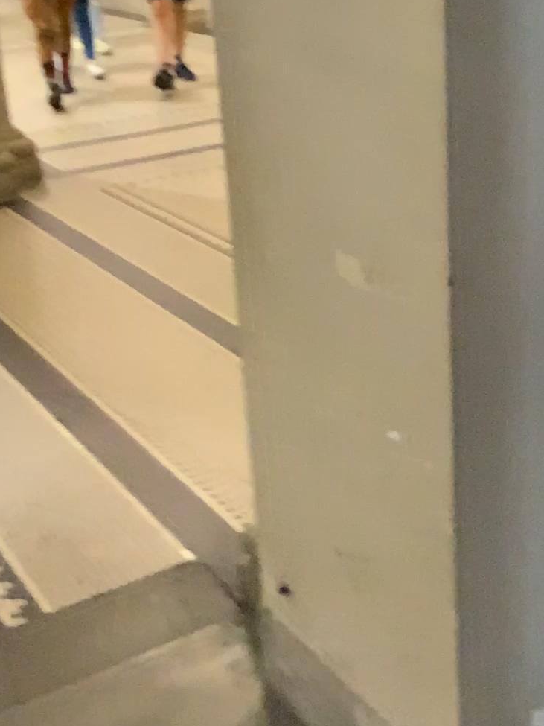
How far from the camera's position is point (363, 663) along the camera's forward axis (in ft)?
6.16

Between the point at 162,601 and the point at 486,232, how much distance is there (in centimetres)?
138

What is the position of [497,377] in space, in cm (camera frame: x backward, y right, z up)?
(-153, 29, -2)

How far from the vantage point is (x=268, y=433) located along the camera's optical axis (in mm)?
1958

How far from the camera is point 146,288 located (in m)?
4.34

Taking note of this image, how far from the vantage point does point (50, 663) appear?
2.41 metres

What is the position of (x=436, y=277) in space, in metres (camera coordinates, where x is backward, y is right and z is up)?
(-1.45, 0.20, 0.10)

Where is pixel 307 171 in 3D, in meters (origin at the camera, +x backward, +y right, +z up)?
(-1.64, 0.05, 0.27)

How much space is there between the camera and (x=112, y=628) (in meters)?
2.48

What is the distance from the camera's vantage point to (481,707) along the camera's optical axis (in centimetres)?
171

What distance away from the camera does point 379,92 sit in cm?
144

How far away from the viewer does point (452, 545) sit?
5.22 ft

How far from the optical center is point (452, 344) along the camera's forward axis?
58.2 inches
